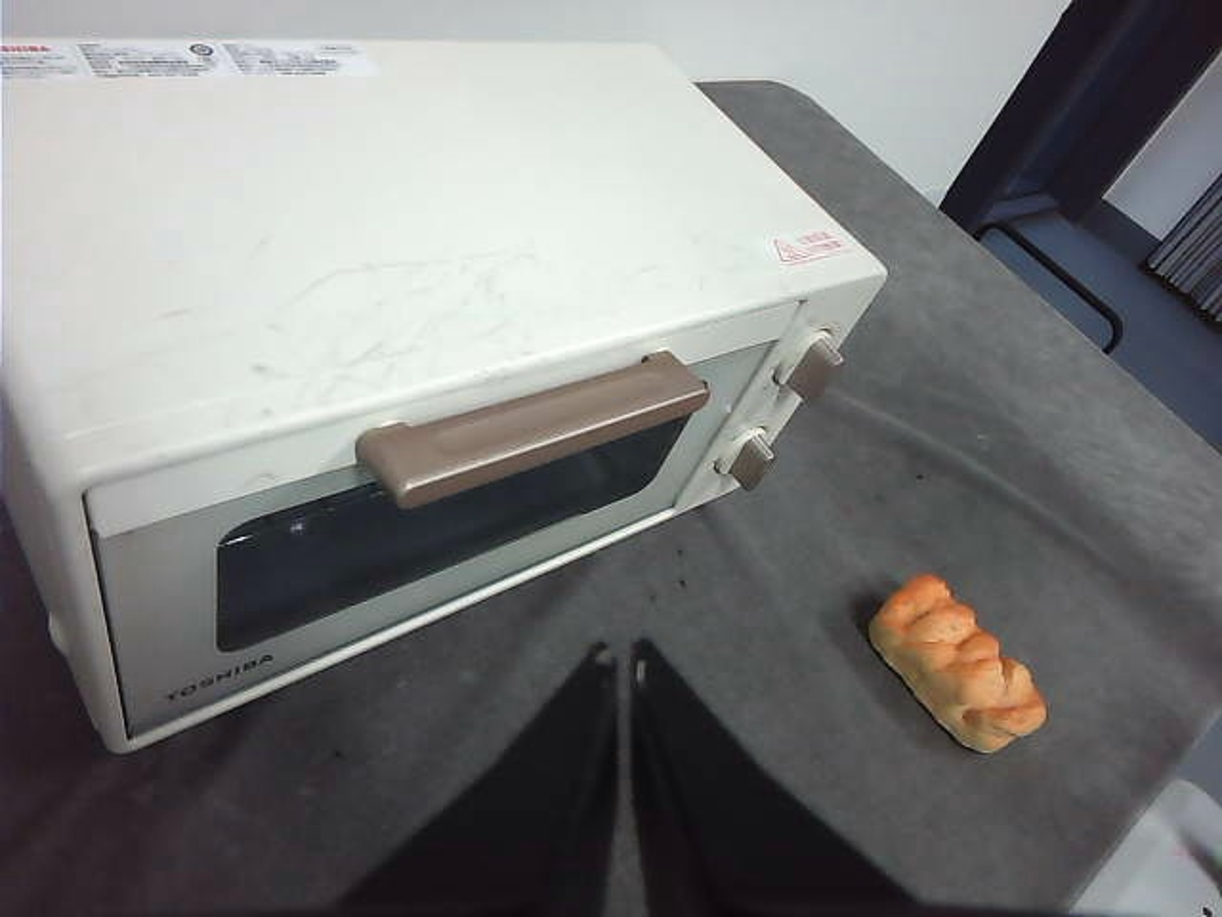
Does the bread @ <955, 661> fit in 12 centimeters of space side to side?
Yes
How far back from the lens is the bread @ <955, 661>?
Approx. 50.1 centimeters
